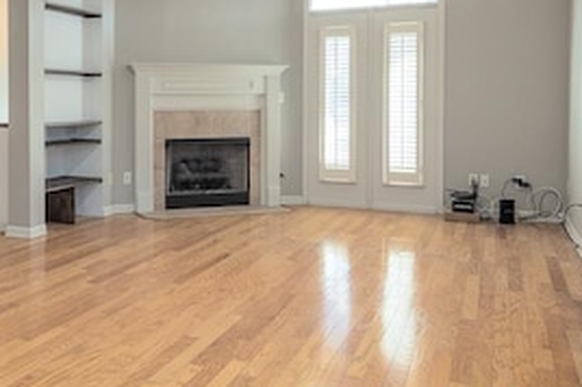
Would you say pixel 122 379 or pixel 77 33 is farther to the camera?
pixel 77 33

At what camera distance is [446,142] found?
7766mm

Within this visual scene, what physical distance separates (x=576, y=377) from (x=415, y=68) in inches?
191

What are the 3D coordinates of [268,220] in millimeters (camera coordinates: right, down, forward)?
(-257, 260, 7100)

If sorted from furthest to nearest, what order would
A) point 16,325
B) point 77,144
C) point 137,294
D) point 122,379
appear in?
point 77,144
point 137,294
point 16,325
point 122,379

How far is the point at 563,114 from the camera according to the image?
746 cm

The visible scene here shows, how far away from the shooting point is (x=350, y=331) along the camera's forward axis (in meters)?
3.79

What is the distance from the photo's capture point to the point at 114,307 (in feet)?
13.0

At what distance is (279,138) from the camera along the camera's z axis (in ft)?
25.7

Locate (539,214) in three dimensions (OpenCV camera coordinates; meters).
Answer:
(2.33, 0.17, 7.53)

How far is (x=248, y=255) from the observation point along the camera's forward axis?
549 centimetres

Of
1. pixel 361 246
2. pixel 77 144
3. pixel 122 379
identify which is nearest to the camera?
pixel 122 379

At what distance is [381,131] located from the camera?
7.93 metres

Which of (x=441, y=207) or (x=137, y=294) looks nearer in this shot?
(x=137, y=294)

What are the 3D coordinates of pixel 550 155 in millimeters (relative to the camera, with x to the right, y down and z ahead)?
(2439, -398, 7535)

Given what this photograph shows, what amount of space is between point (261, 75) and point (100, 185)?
2.13 metres

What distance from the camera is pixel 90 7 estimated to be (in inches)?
274

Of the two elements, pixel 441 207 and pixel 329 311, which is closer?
pixel 329 311

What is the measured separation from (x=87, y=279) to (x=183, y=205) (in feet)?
9.65

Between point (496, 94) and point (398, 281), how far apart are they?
11.2 feet

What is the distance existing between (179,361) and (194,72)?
463 centimetres

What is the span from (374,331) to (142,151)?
409 centimetres

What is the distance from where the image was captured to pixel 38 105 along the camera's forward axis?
5.90 metres
